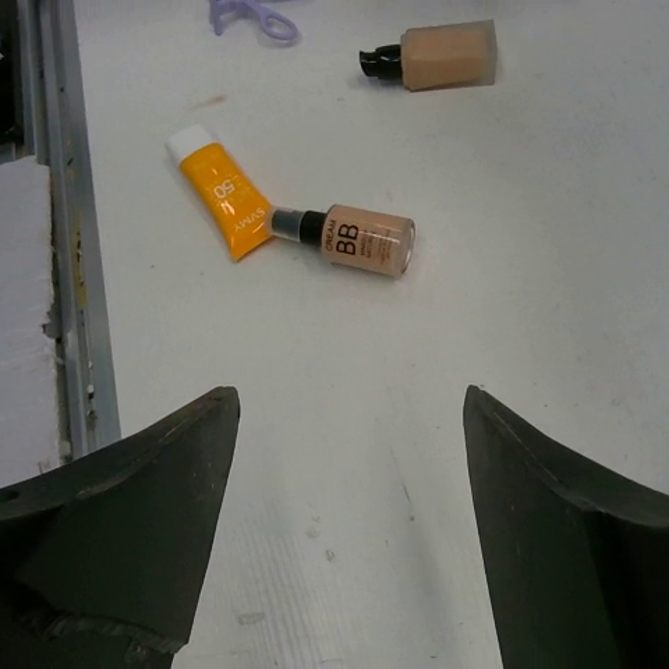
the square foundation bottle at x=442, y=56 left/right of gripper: Right.
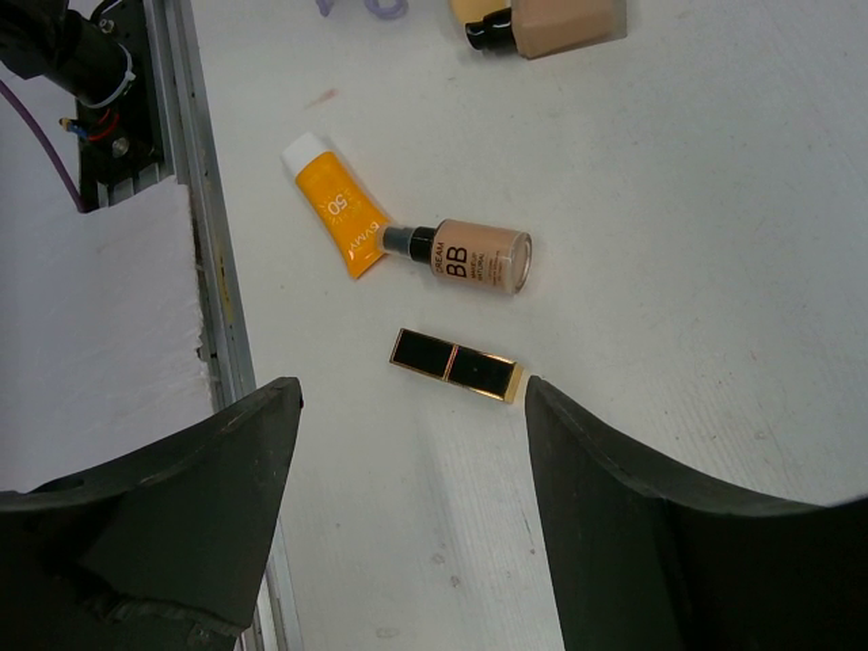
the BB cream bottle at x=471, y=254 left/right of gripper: Right.
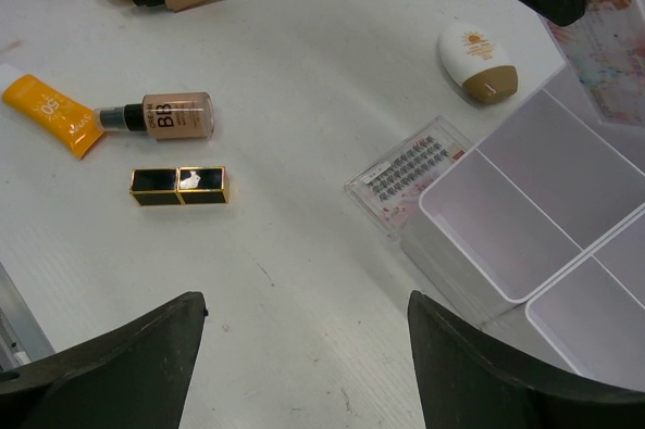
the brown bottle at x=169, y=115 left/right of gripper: Left.
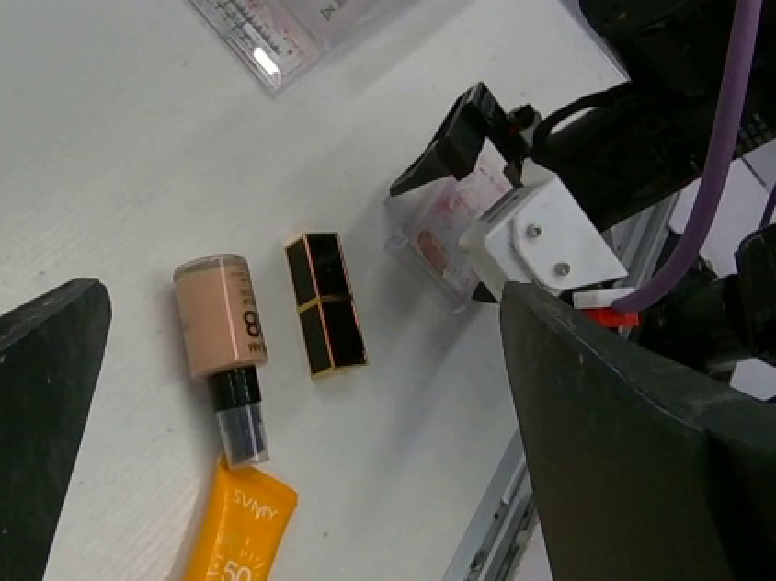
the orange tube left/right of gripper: Left.
